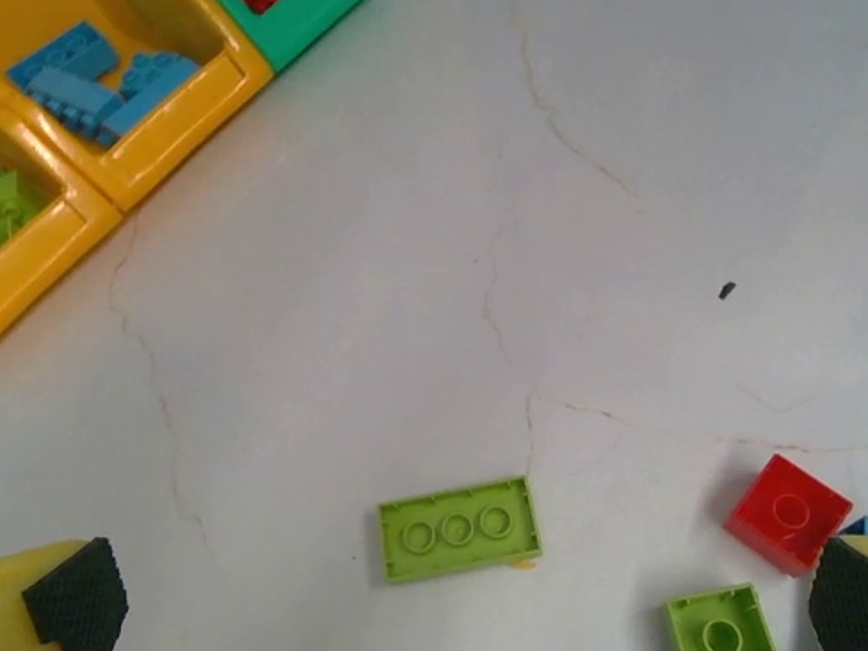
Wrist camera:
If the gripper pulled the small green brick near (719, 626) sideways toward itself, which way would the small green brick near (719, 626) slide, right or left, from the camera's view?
left
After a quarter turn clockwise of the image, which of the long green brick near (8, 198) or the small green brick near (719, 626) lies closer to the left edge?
the small green brick
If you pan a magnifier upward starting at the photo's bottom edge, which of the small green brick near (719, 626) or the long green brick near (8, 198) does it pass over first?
the small green brick
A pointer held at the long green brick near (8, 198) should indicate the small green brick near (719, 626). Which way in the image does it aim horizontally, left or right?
right
